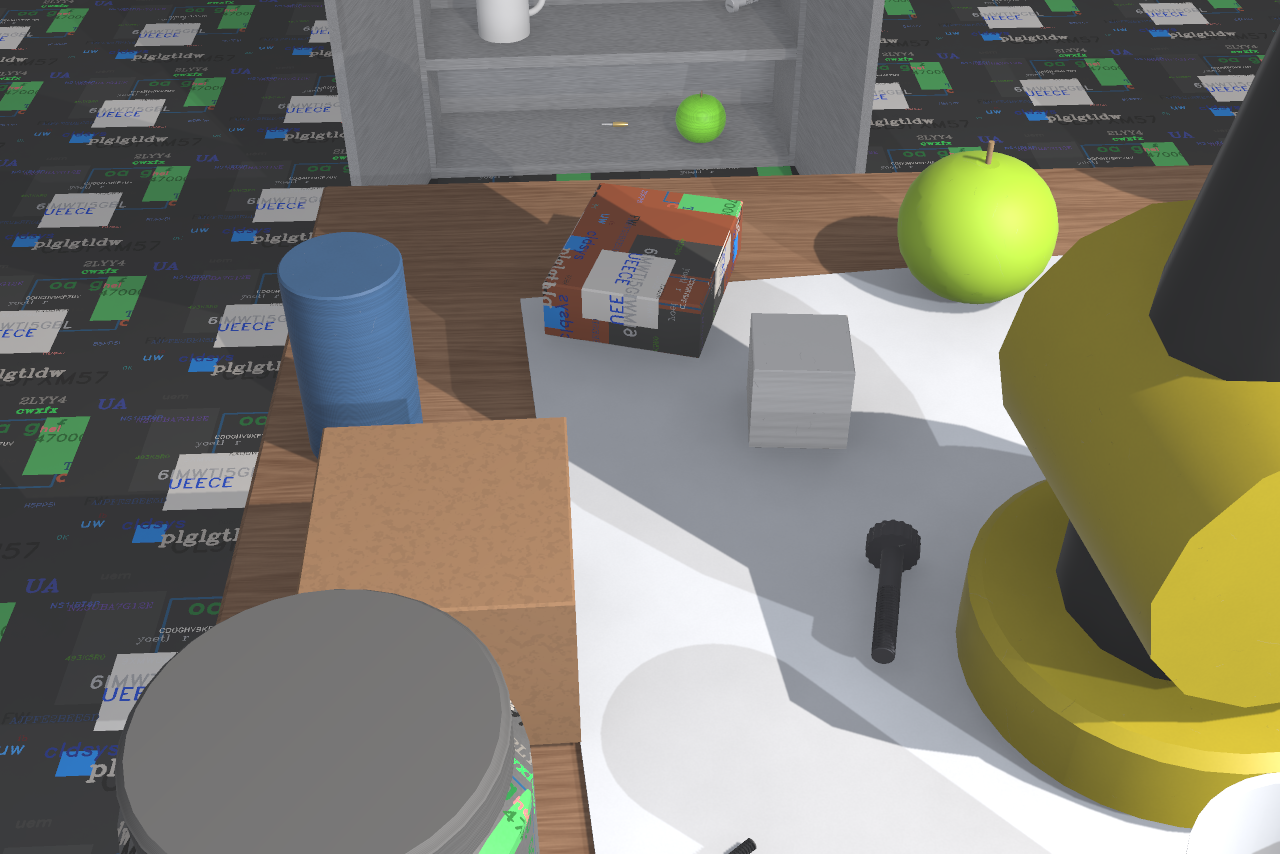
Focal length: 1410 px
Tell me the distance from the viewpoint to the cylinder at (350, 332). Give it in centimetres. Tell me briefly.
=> The range from the camera to the cylinder at (350, 332) is 50.9 centimeters.
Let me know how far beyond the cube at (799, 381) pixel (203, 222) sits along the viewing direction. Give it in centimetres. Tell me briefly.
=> Pixel (203, 222) is farther from the camera than the cube at (799, 381) by 148.9 centimeters.
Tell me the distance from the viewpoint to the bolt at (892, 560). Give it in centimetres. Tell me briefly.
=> Relative to the camera, the bolt at (892, 560) sits at a depth of 49.1 centimeters.
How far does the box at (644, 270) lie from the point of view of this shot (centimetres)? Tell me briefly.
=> From the viewpoint of this photo, the box at (644, 270) is 60.8 centimeters away.
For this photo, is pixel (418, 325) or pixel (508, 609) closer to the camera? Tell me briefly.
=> Depth-wise, of pixel (418, 325) and pixel (508, 609), the nearer is pixel (508, 609).
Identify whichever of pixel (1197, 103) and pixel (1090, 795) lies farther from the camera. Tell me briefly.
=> Given pixel (1197, 103) and pixel (1090, 795), the farther one from the lens is pixel (1197, 103).
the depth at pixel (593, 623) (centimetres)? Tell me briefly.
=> Pixel (593, 623) has a depth from the camera of 48.7 centimeters.
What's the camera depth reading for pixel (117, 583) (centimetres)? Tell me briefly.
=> Pixel (117, 583) sits 147.0 centimeters from the camera.
